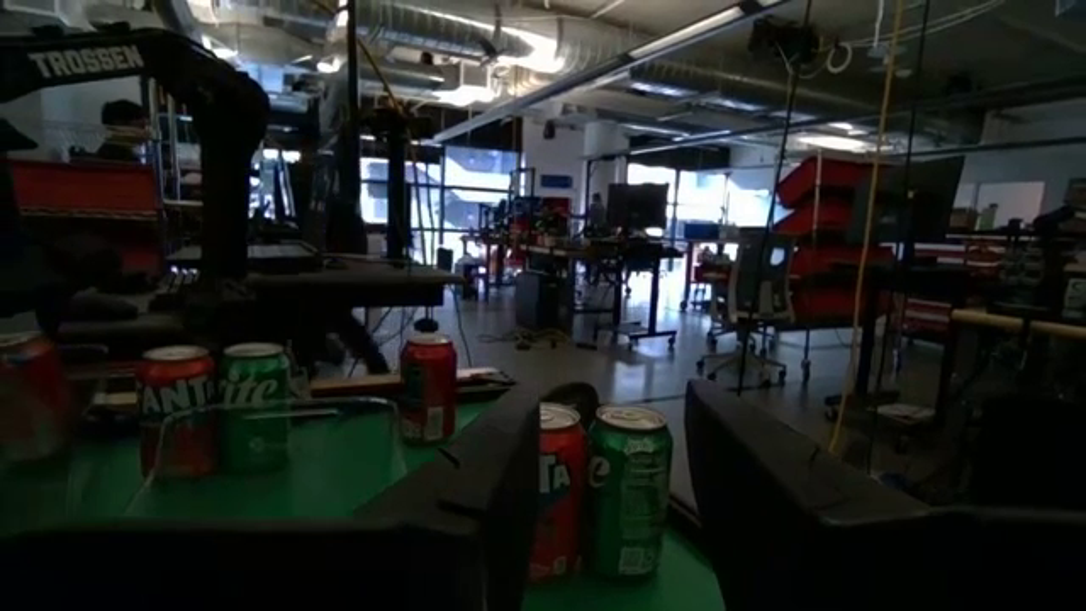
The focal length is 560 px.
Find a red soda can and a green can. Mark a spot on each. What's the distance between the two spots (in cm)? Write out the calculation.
Red soda can: pixel (428, 357), depth ~ 63.3 cm
Green can: pixel (628, 435), depth ~ 40.1 cm
Offset across the image ~ 19.8 cm
Depth offset = 63.3 - 40.1 = 23.2 cm
Distance = sqrt(offset across the image**2 + depth offset**2) = sqrt(19.8**2 + 23.2**2) = 30.5 cm
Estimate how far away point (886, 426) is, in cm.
306.1
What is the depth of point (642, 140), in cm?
568.8
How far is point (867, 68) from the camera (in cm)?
485.5
